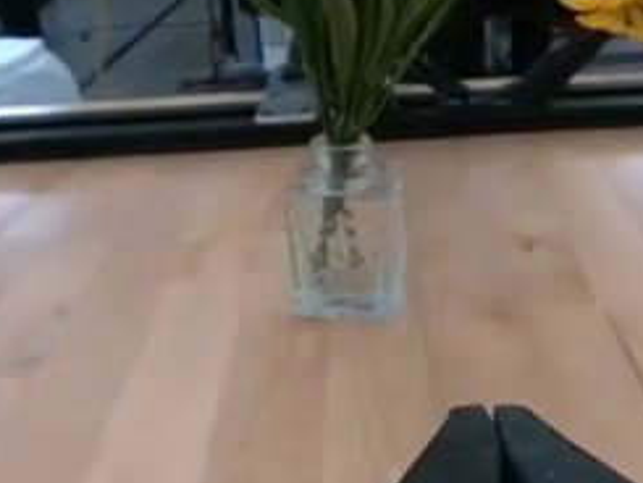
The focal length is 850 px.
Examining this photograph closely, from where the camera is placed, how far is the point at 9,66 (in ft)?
7.523

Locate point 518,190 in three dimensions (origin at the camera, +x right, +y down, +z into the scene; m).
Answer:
(0.139, -0.036, 0.591)

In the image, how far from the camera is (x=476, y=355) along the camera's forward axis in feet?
1.319

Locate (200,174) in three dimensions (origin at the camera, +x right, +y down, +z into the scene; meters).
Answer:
(-0.090, -0.050, 0.674)

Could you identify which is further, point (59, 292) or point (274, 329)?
point (59, 292)

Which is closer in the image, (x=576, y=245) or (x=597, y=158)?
(x=576, y=245)

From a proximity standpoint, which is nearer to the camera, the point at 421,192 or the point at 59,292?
the point at 59,292

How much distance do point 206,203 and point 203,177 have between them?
53 mm

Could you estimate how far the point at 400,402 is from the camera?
1.221 feet

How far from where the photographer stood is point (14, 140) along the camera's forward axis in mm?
739

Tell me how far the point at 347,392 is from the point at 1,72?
2.116 meters

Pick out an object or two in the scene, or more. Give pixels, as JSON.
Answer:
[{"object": "clear vase", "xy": [347, 234]}]

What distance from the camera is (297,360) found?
41.4 cm

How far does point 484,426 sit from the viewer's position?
98mm

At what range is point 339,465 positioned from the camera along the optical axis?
13.32 inches

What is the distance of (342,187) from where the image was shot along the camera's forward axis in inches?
16.86

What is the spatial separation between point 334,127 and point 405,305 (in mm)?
105

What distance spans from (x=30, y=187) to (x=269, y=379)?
35.1 cm
